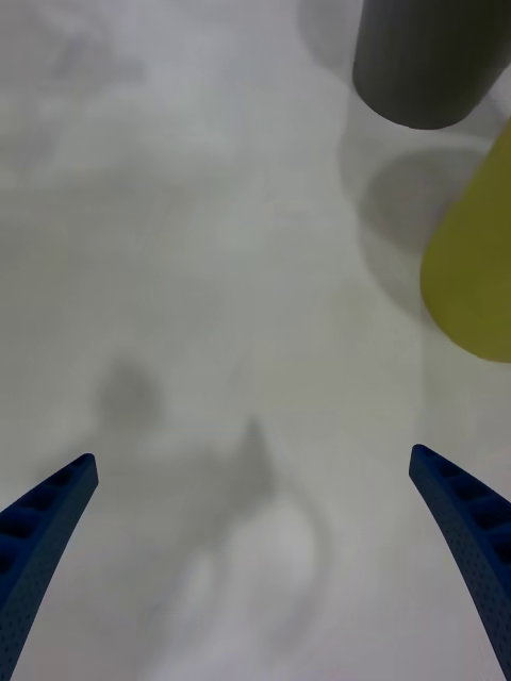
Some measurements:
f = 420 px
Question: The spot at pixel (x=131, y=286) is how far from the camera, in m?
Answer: About 0.390m.

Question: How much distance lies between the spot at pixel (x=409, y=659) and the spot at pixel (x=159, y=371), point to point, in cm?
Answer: About 30.1cm.

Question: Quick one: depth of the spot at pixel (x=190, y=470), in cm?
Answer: About 34.4cm.

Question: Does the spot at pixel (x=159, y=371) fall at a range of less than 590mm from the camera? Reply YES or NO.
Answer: YES.

